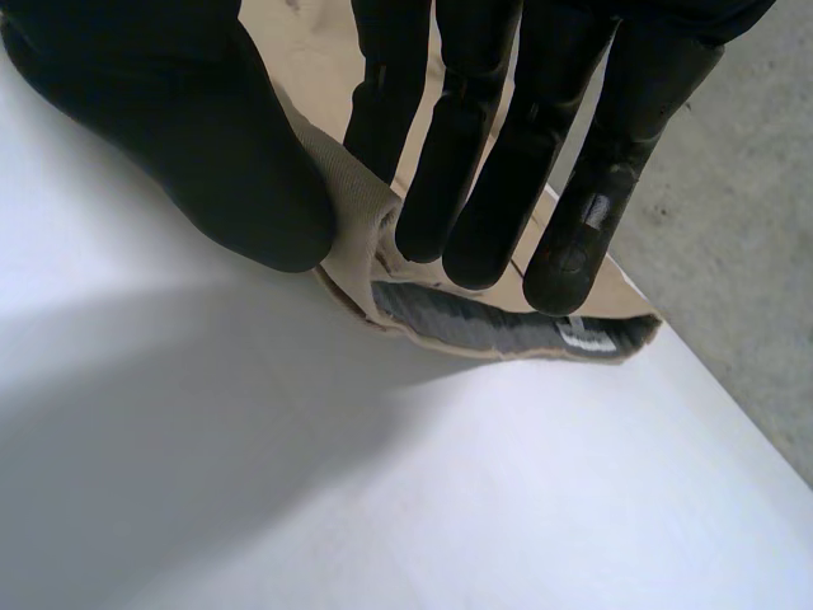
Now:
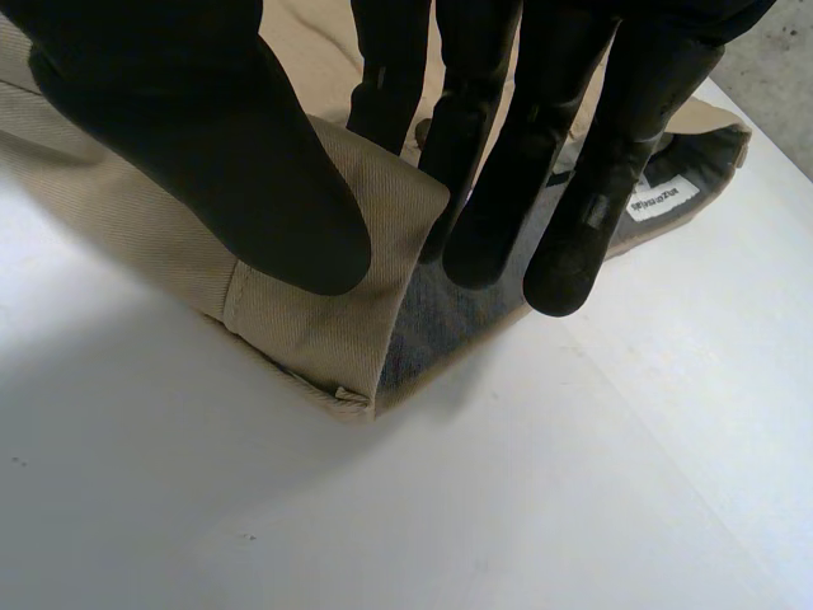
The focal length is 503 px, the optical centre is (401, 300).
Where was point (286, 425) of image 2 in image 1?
out of view
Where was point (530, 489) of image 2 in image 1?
out of view
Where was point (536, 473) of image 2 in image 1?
out of view
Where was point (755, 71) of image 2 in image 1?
[634, 239]
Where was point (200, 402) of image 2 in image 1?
out of view
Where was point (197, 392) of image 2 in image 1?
out of view
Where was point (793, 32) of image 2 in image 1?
[663, 211]
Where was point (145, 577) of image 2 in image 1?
out of view
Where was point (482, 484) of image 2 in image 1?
out of view
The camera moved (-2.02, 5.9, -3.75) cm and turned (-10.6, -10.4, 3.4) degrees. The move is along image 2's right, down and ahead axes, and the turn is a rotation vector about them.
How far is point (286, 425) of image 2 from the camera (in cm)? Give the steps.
Same point in image 1: out of view, so can't triangulate
Depth ≈ 13.1 cm
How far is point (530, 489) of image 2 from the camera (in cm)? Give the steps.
Same point in image 1: out of view, so can't triangulate
Depth ≈ 15.3 cm
